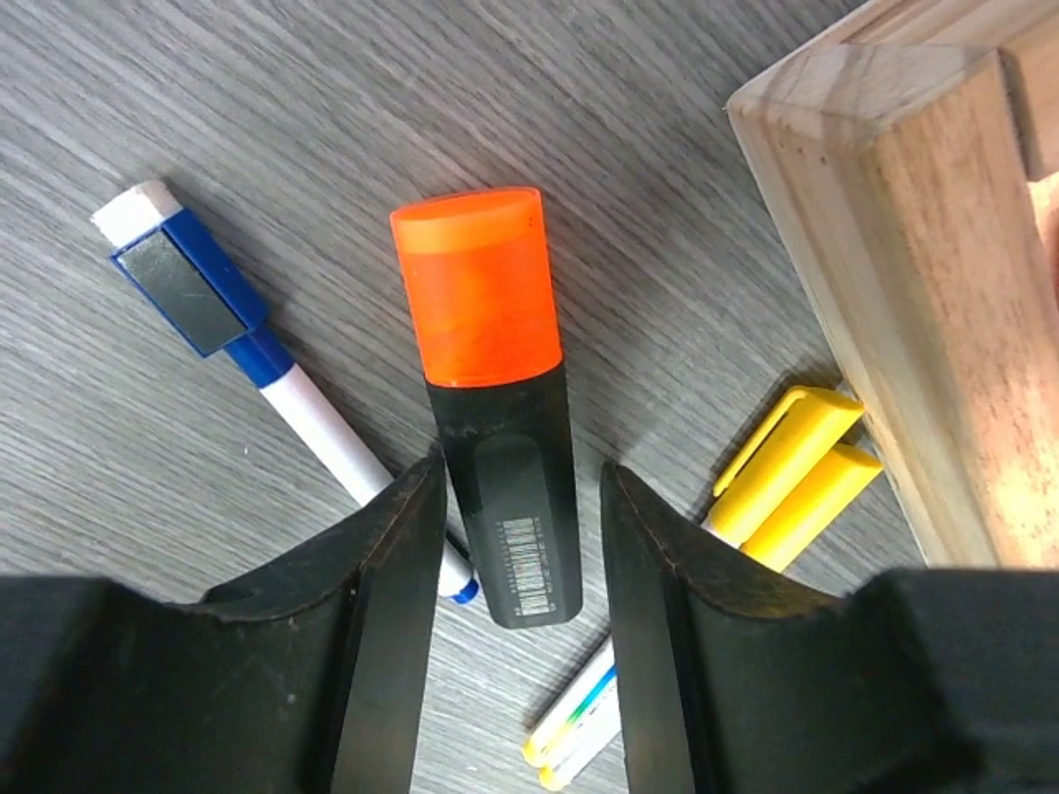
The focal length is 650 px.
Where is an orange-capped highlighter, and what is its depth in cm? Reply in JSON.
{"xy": [472, 248], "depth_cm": 10.5}
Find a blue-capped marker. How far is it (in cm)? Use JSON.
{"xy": [167, 252], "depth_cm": 11.1}
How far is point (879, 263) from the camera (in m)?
0.082
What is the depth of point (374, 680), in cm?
8.3
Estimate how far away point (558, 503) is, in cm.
13.7
